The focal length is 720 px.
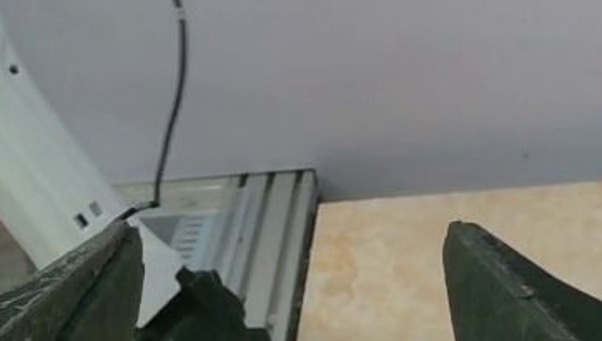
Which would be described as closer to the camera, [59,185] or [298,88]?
[59,185]

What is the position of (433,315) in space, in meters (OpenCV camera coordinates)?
(0.104, 0.113, 0.566)

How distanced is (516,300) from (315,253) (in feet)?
1.82

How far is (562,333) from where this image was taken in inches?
3.43

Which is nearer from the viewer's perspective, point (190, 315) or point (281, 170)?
point (190, 315)

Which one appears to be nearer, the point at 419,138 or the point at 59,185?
the point at 59,185

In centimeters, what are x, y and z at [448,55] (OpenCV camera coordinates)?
(13.3, -10.4, 64.6)

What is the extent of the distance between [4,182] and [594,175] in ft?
1.80

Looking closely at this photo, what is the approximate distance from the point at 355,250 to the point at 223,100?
7.75 inches

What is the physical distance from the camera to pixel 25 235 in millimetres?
387

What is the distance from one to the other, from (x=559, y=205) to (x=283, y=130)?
0.27m

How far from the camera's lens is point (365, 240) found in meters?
0.65

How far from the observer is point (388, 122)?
27.47 inches

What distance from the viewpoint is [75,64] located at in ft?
2.31

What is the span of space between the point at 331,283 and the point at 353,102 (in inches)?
7.02

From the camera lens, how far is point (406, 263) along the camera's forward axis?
0.62 m

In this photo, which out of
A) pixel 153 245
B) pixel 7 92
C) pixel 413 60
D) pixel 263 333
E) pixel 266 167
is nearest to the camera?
pixel 7 92

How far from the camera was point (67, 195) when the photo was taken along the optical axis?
1.279 ft

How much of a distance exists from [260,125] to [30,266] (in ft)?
0.85

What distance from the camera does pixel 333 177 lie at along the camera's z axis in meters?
0.75

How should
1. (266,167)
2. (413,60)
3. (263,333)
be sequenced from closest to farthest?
(263,333) < (413,60) < (266,167)

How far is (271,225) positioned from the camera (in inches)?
27.27

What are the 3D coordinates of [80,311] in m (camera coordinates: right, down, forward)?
(-0.033, 0.021, 0.108)
